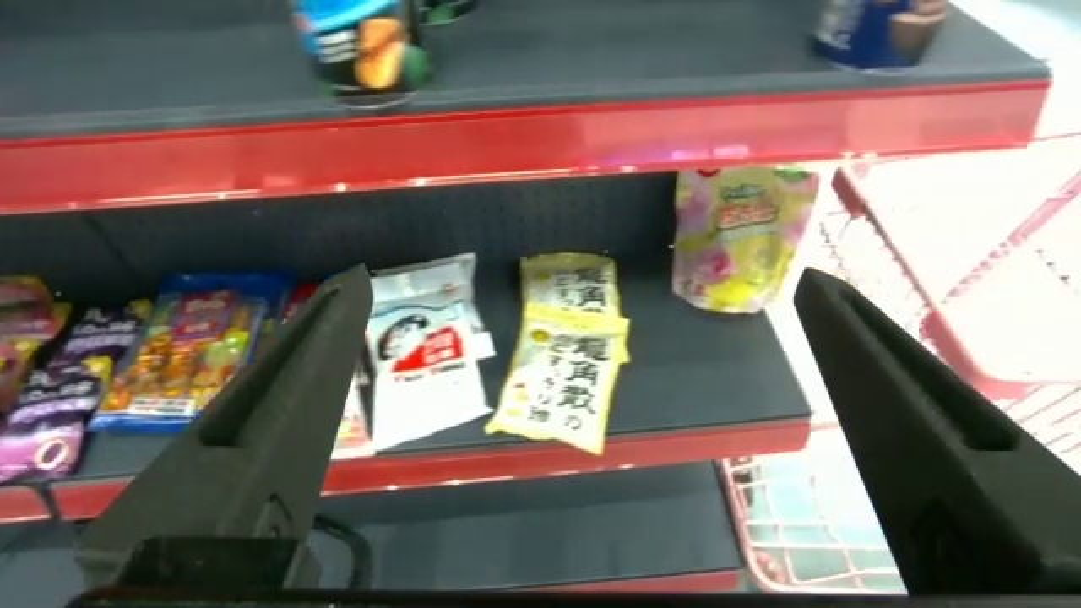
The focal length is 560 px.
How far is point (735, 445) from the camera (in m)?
0.674
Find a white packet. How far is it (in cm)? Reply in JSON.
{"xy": [423, 345], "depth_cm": 68.1}
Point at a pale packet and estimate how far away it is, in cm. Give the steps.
Pixel: (742, 237)
Edge pixels: (674, 239), (801, 239)
Apparent span = 801 - 674 = 127 px
Actual span ≈ 15.8 cm
Depth = focal length · actual span / apparent span = 560 · 15.8 / 127 = 69.7 cm
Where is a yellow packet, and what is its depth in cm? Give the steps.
Pixel: (575, 353)
Edge pixels: (513, 365), (612, 387)
Apparent span = √((612 - 513)² + (387 - 365)²) = 101 px
Actual span ≈ 12.2 cm
Depth = focal length · actual span / apparent span = 560 · 12.2 / 101 = 67.6 cm
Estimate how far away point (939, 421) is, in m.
0.083
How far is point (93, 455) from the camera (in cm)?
64.0
